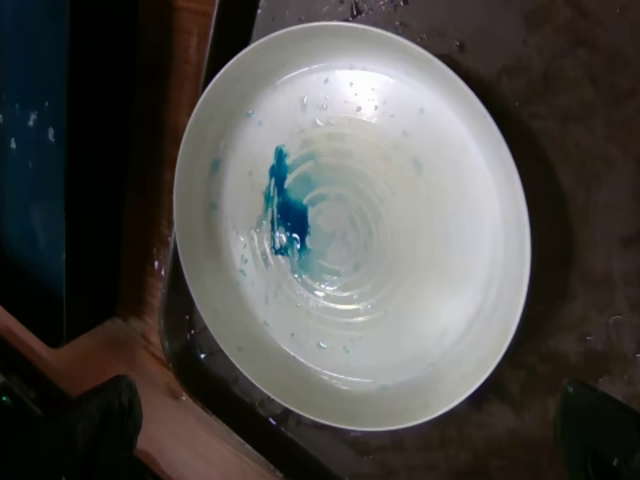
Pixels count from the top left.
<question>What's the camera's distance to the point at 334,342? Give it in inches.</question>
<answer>About 9.0in</answer>
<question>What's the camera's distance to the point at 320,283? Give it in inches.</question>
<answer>About 8.8in</answer>
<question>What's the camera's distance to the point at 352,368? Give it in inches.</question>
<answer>About 8.9in</answer>
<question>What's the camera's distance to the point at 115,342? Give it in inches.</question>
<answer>About 13.9in</answer>
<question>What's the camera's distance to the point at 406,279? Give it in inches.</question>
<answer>About 7.8in</answer>
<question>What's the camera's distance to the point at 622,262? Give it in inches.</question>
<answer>About 5.9in</answer>
